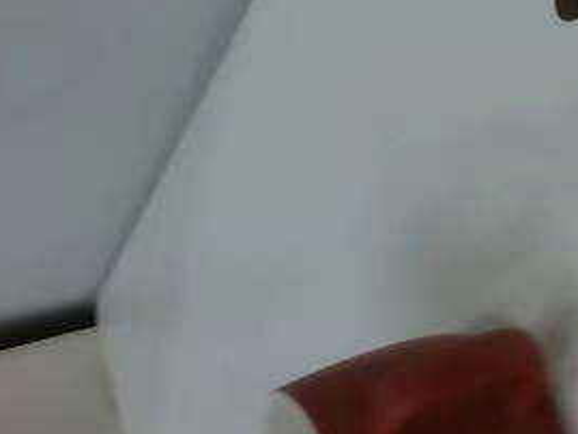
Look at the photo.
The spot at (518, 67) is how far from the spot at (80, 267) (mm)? 571 millimetres
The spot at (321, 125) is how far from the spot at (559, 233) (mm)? 183 millimetres
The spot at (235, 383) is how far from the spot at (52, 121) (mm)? 182 millimetres
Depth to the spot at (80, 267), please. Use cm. 94.6 centimetres
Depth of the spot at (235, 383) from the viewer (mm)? 756 millimetres
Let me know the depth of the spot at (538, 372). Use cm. 41.2 centimetres
